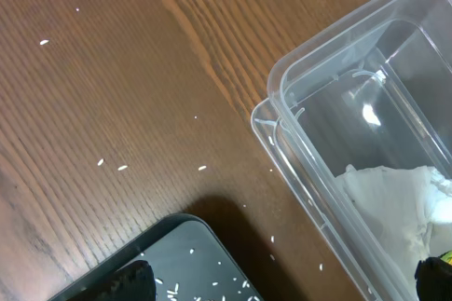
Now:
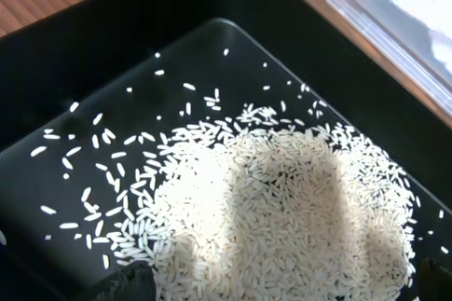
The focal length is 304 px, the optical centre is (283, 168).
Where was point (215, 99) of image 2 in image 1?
[174, 292]
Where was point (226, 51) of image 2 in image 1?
[191, 251]
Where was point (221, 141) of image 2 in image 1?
out of view
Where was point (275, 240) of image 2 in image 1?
out of view
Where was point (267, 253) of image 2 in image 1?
out of view
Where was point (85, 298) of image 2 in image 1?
on the gripper
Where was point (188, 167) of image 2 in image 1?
out of view
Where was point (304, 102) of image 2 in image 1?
[241, 297]
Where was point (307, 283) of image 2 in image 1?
out of view
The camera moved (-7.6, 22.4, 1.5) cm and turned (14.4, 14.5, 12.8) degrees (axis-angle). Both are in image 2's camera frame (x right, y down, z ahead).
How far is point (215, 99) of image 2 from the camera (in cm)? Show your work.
In image 1: (174, 292)
Lens distortion: small
Corrected for the turn = (174, 292) rotated by (-14.4, -14.5, -12.8) degrees = (99, 461)
Shift in y = 461 - 99 = 362 px
Pixels from centre = 461 - 168 = 293 px
Depth = (focal length * move down - pixels from centre * move ahead) / shift = (304 * 22.4 - 293 * 1.5) / 362 = (6809.6 - 439.5) / 362 = 6370.1 / 362 = 17.6 cm
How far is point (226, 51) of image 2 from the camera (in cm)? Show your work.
In image 1: (191, 251)
Lens distortion: small
Corrected for the turn = (191, 251) rotated by (-14.4, -14.5, -12.8) degrees = (116, 392)
Shift in y = 392 - 51 = 341 px
Pixels from centre = 392 - 168 = 224 px
Depth = (focal length * move down - pixels from centre * move ahead) / shift = (304 * 22.4 - 224 * 1.5) / 341 = (6809.6 - 336) / 341 = 6473.6 / 341 = 19.0 cm
